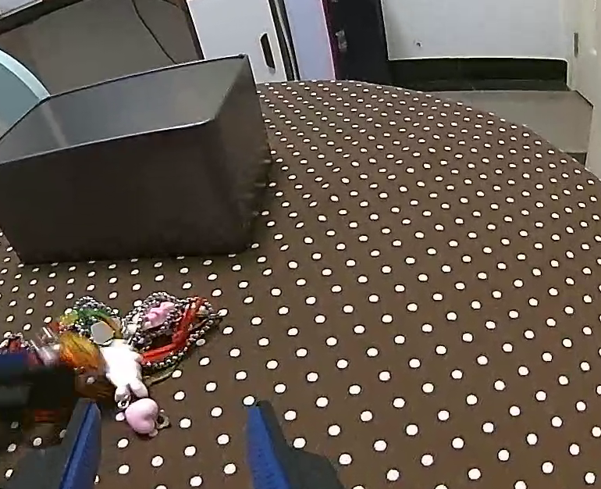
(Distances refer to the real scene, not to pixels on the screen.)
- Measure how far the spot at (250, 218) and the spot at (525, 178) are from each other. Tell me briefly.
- 6.0 inches
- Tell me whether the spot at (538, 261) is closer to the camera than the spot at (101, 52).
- Yep.
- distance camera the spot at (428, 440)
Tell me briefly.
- Close to 5.6 inches.
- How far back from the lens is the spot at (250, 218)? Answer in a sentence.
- That's 9.0 inches.
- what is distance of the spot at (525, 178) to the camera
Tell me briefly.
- Looks like 9.7 inches.
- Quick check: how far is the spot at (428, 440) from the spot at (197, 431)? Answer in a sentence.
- It's about 3.0 inches.
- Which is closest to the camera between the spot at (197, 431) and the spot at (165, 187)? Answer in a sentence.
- The spot at (197, 431) sits closer.
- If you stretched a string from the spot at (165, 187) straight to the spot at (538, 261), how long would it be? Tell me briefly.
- Best guess: 6.6 inches.
